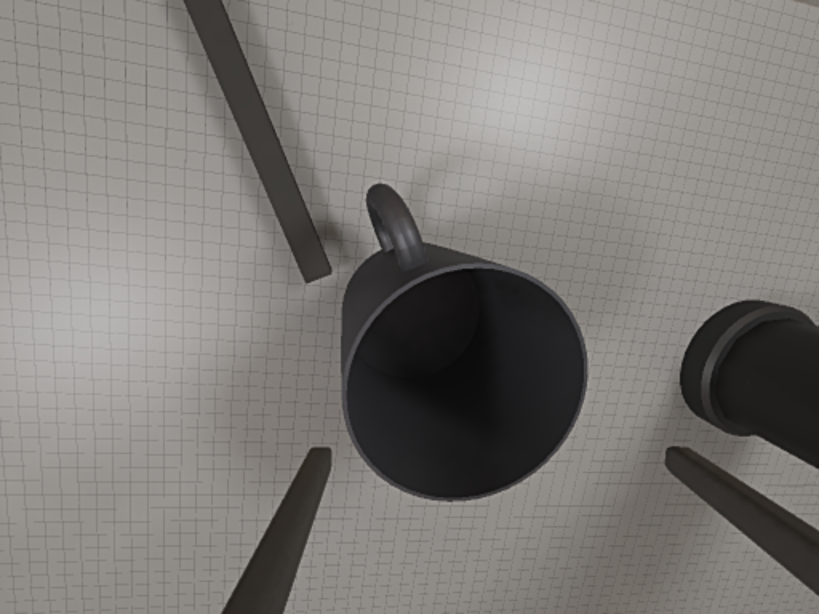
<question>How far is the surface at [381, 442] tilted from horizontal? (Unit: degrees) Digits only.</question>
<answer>89</answer>
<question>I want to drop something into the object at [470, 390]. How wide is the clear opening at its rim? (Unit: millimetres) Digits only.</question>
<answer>81</answer>
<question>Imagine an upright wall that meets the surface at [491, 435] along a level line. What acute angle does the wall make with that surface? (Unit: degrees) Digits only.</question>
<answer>1</answer>
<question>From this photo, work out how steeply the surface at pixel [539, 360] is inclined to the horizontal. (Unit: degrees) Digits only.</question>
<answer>89</answer>
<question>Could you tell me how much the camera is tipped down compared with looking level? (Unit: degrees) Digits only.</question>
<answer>73</answer>
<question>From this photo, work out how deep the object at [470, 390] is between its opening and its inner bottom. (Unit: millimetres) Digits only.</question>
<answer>104</answer>
